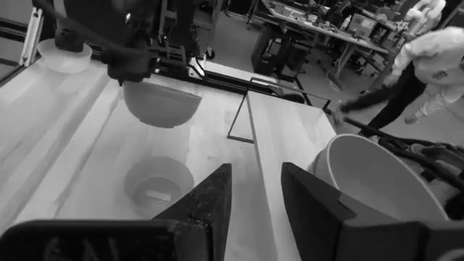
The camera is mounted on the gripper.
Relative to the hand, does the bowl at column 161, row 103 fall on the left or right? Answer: left
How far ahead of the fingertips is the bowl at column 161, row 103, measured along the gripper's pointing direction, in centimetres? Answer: 28.5 cm
